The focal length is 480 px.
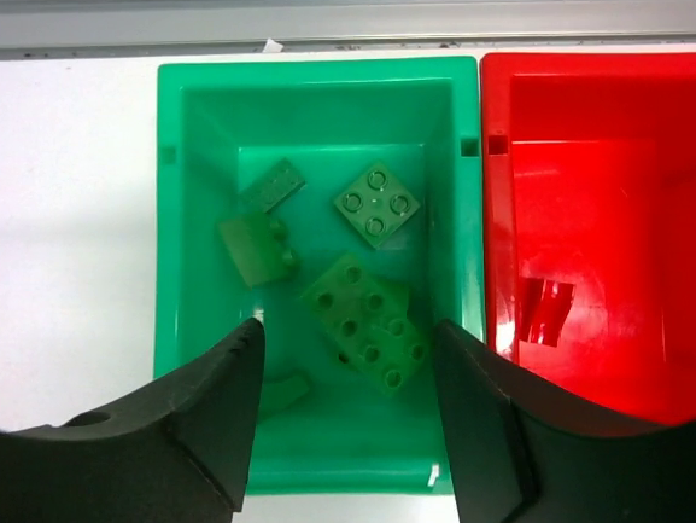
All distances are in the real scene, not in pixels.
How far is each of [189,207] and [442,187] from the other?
10.1 centimetres

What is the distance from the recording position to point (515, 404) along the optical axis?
0.264 feet

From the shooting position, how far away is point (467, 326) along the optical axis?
16.8 cm

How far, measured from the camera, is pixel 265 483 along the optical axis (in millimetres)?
202

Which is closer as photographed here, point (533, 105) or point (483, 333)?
point (483, 333)

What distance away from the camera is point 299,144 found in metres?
0.244

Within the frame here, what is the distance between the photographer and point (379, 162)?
229 millimetres

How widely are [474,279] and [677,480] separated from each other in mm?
127

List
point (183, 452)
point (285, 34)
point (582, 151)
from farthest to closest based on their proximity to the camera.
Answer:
point (285, 34) → point (582, 151) → point (183, 452)

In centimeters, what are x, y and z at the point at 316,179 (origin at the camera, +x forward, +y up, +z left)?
(24.8, 4.3, 1.6)

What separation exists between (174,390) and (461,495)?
7.0 cm

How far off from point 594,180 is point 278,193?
0.163 m

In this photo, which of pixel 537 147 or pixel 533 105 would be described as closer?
pixel 533 105

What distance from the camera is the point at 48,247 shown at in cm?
25.6

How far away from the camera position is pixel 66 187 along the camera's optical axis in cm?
25.7

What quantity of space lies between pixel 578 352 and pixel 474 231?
11.4cm

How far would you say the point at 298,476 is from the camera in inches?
7.92

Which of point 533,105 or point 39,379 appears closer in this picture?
point 533,105

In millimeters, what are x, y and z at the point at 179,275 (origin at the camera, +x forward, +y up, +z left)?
(174, -5, 62)

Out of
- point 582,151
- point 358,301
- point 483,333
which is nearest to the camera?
point 483,333

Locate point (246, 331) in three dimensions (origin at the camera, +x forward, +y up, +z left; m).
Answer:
(0.130, -0.019, 0.028)

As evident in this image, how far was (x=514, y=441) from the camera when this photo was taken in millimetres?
76

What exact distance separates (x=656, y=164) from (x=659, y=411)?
0.409 feet
